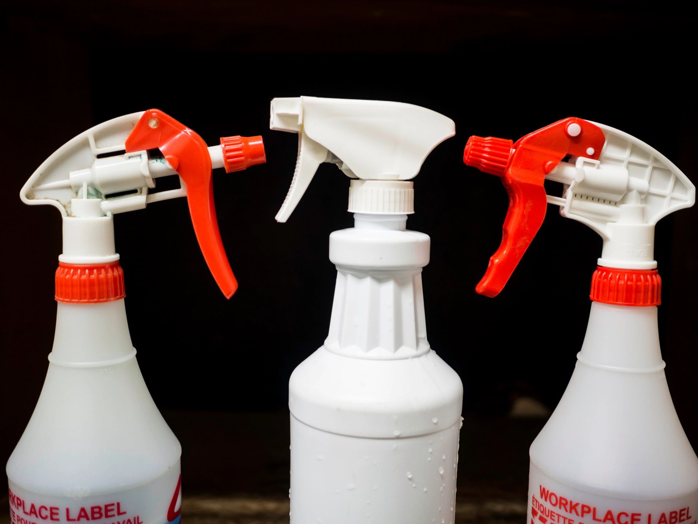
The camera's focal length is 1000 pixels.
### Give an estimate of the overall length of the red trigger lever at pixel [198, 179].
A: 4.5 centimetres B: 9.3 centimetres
B: 9.3 centimetres

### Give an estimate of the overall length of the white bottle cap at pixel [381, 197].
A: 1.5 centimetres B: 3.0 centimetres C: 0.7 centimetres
B: 3.0 centimetres

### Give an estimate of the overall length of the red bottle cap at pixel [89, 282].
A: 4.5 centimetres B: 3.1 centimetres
B: 3.1 centimetres

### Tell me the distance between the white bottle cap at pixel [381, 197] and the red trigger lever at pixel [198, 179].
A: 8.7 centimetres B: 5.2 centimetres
A: 8.7 centimetres

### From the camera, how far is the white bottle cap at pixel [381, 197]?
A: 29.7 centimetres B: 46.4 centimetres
B: 46.4 centimetres

